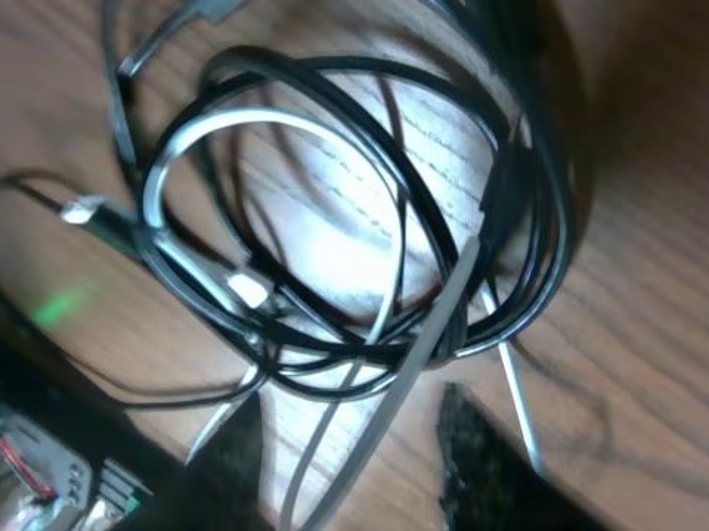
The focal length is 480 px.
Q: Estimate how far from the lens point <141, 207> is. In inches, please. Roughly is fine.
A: 7 in
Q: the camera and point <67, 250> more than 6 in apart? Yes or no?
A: yes
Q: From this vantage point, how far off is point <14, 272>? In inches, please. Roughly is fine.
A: 10 in
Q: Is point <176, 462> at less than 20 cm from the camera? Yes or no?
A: no
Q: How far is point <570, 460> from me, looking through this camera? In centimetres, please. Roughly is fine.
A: 17 cm
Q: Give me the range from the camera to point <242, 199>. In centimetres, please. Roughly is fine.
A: 16 cm
